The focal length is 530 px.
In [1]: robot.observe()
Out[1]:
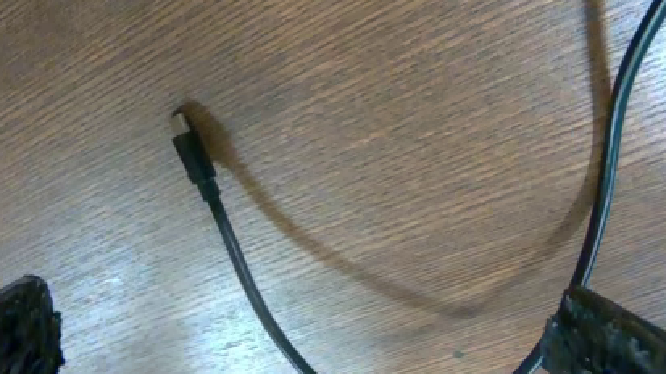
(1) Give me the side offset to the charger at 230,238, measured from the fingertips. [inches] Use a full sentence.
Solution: Taken left-right from the claw, the charger at 230,238 is located 1.1 inches left.
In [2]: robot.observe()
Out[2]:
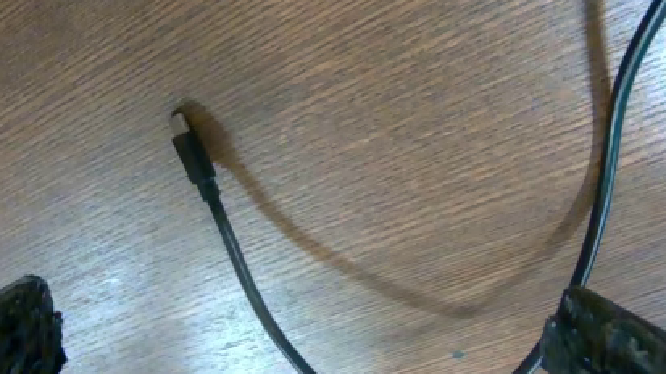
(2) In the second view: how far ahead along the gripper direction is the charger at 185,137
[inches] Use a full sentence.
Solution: The fingertips would come level with the charger at 185,137 after a forward move of 3.5 inches.
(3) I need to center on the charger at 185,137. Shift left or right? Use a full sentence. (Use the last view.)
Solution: In the photo, the charger at 185,137 is found to the left of the gripper.
